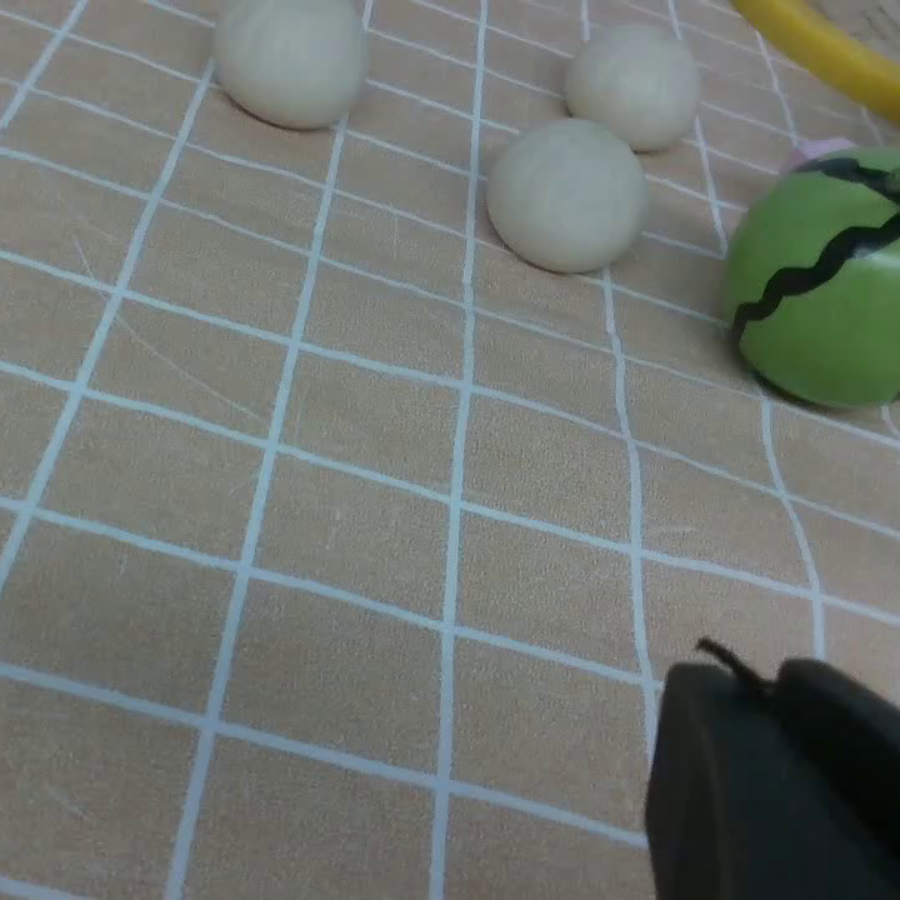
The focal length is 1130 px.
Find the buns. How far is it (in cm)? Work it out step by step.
Location: (290, 56)
Opposite edges: (213, 65), (366, 65)
Apparent span = 366 - 213 = 153 px
Physical span ≈ 4.9 cm
Distance = focal length * physical span / apparent span = 1130 * 4.9 / 153 = 36.2 cm
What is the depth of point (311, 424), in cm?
28.1
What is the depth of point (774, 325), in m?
0.325
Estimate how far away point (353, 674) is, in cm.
23.6
